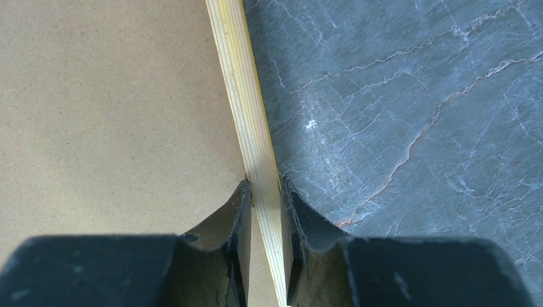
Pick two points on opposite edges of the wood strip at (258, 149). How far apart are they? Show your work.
Physical span ≈ 1.6 cm
Edge pixels: (242, 153), (271, 147)
Span in pixels = √((271 − 242)² + (153 − 147)²) = 30 px
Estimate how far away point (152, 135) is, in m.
0.146
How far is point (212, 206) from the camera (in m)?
0.162
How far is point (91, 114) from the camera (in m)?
0.141
